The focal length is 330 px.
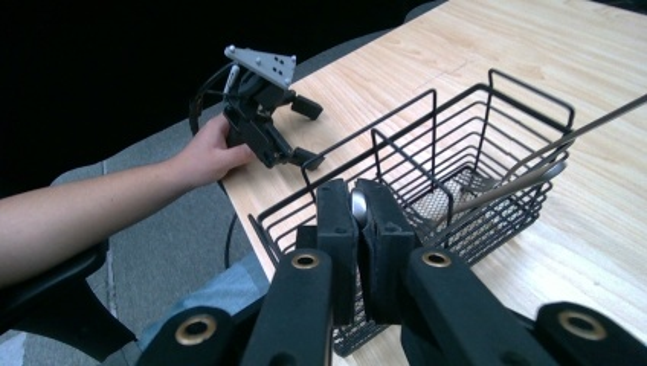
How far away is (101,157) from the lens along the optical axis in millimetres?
1379

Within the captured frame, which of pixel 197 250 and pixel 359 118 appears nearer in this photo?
pixel 359 118

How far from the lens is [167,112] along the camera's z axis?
1.367m

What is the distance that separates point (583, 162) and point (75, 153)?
1.594 meters

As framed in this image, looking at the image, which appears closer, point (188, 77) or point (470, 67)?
point (470, 67)

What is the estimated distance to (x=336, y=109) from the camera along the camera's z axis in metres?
0.474

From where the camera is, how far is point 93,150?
1338 mm

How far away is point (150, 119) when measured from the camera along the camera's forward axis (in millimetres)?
1358

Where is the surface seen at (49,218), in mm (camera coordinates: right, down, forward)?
(-304, 40, 366)

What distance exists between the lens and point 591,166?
328 mm

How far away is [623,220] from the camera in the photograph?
290 mm

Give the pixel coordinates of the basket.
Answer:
(443, 202)

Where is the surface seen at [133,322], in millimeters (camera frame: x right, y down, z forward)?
(-627, 463, 1090)

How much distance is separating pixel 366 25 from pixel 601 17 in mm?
1164

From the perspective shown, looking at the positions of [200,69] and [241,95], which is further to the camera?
[200,69]

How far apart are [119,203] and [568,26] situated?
0.643 metres

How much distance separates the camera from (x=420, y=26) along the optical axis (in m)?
0.551

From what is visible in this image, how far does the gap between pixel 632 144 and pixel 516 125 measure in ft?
0.344
